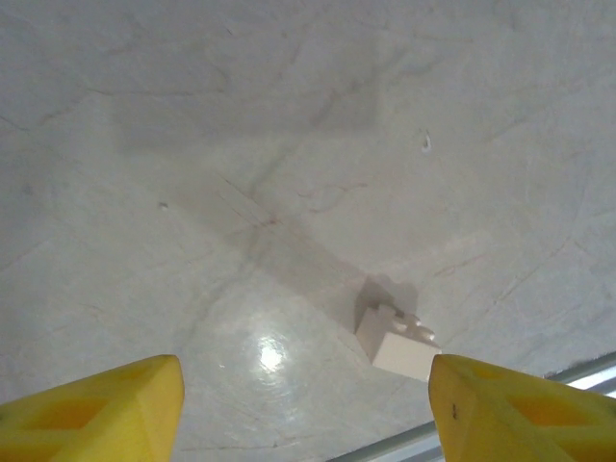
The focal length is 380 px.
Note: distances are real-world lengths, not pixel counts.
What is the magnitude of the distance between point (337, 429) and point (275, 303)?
9.0 cm

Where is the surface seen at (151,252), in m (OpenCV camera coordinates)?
(-0.075, 0.010, 0.188)

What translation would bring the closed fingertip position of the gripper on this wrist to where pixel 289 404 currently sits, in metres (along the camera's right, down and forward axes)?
(-0.008, 0.064, 0.124)

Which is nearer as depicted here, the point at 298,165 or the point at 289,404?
the point at 298,165

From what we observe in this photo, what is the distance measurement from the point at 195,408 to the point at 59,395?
155 millimetres

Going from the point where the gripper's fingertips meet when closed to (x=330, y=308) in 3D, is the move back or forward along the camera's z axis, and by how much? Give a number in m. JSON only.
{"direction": "forward", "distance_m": 0.115}

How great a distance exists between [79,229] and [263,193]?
90 millimetres

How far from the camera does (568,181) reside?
0.692ft

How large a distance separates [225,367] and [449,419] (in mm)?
148

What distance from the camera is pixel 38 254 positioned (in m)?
0.181

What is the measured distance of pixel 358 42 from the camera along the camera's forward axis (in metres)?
0.181

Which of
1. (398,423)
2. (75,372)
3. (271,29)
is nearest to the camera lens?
(271,29)

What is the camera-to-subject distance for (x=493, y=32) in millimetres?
188

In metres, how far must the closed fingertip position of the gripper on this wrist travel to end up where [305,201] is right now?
0.113

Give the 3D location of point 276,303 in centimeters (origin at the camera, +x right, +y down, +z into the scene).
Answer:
(-1.4, 3.8, 20.3)

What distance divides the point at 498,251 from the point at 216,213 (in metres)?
0.158

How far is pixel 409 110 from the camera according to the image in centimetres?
19.1

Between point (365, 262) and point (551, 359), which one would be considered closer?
point (365, 262)

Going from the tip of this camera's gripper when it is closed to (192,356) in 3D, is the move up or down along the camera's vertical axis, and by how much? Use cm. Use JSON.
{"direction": "down", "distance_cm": 3.2}

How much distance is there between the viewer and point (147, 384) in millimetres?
74

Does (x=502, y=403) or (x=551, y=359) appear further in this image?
(x=551, y=359)

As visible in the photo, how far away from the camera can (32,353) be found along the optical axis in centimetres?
19.0

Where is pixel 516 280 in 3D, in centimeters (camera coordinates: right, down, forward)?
(12.5, 2.8, 22.0)

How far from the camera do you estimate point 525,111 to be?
0.199 metres

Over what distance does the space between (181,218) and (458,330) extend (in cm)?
16.9

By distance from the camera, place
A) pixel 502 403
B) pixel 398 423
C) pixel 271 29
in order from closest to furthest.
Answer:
pixel 502 403 → pixel 271 29 → pixel 398 423

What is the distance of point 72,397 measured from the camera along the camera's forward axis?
70 millimetres
